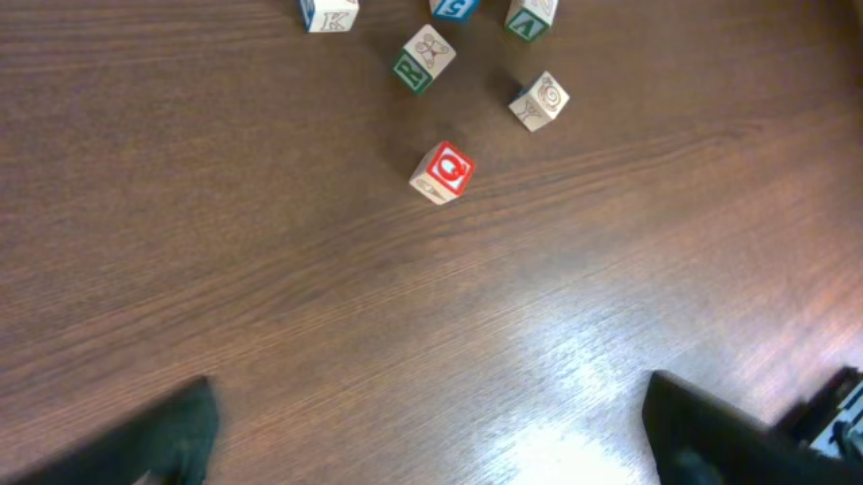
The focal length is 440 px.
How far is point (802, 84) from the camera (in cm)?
58.4
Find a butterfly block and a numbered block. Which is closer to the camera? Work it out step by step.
Butterfly block: pixel (541, 101), depth ~ 34.6 cm
Numbered block: pixel (441, 175), depth ~ 29.9 cm
Compare the depths: 29.9 < 34.6
Closer: numbered block
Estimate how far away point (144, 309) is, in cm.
24.3
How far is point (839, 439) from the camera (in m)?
0.452
